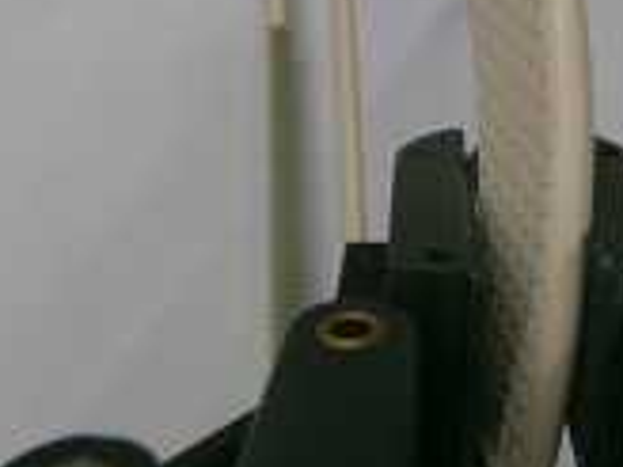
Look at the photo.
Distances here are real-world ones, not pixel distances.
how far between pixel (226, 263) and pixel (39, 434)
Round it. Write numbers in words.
Five centimetres.
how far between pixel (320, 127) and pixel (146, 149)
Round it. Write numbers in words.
Five centimetres.
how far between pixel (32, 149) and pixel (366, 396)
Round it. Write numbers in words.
Eighteen centimetres.
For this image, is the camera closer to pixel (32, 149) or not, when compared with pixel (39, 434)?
No.
